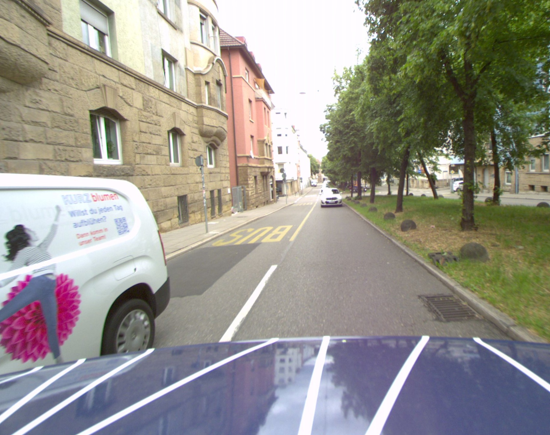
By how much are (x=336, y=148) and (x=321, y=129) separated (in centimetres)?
1229

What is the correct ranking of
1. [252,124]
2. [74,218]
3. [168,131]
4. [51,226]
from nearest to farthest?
[51,226], [74,218], [168,131], [252,124]

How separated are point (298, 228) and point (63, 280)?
10.7 meters

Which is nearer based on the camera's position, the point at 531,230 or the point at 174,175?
the point at 531,230

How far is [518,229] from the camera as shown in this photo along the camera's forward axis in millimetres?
6707

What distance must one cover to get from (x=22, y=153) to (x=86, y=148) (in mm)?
1767

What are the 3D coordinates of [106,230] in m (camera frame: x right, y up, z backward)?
(-1.47, -0.10, -3.02)

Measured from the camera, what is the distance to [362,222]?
536 inches

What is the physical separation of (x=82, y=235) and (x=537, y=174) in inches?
1217

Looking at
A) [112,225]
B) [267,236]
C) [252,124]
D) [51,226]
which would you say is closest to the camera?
[51,226]

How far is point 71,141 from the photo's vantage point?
332 inches

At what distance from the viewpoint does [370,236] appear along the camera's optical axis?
950cm

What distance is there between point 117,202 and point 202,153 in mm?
13541

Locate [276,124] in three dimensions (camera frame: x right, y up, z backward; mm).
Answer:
(705, 16423, -51478)

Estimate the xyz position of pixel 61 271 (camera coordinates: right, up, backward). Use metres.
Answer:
(-1.50, -0.38, -2.51)

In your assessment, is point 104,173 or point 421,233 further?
point 104,173

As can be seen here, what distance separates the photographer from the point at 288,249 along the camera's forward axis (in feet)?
27.9

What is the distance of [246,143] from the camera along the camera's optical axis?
2493 centimetres

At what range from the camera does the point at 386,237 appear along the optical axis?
8.79 m

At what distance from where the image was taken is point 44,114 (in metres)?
7.72

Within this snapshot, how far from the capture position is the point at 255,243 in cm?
1007

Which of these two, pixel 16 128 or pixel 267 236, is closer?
pixel 16 128

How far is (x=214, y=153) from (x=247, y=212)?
651 cm
